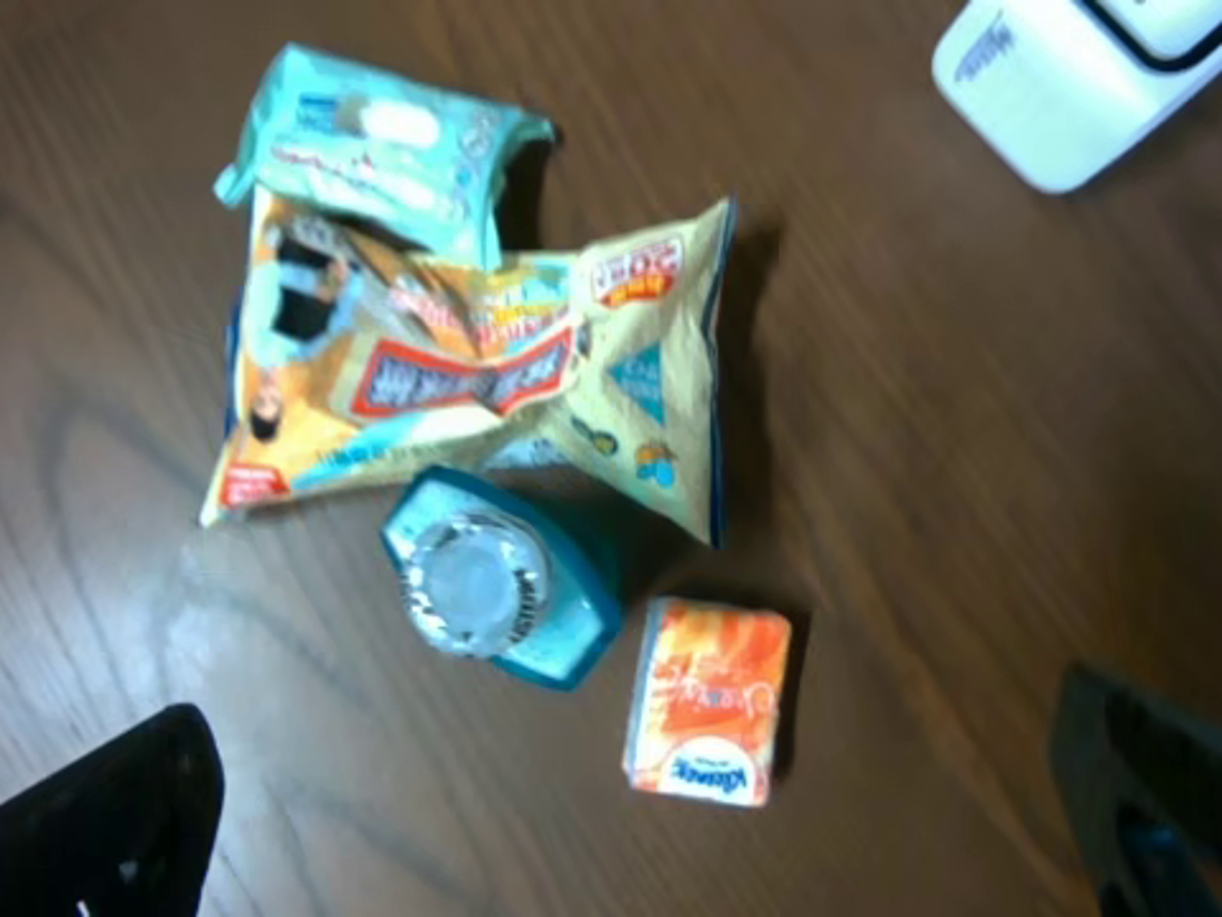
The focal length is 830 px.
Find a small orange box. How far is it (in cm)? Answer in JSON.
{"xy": [709, 701], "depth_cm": 31.3}
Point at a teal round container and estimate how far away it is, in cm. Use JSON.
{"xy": [490, 584], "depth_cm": 17.7}
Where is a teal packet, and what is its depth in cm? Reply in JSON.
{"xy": [375, 154], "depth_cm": 33.1}
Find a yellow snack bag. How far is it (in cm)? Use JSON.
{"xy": [479, 357], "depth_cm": 32.6}
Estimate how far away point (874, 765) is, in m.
0.34
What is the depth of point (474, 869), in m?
0.33
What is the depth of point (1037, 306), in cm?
36.5
